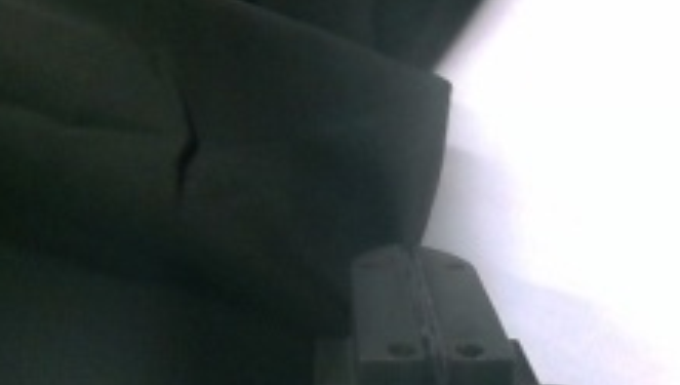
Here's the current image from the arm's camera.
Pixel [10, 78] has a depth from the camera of 167 millimetres.
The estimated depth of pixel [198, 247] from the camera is 145 millimetres.
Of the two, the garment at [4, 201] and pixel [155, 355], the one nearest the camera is pixel [155, 355].
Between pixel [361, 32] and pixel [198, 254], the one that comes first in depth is pixel [198, 254].
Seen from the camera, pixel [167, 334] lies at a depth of 141 millimetres.
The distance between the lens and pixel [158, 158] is 157 millimetres.
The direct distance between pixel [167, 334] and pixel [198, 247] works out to 20 millimetres.
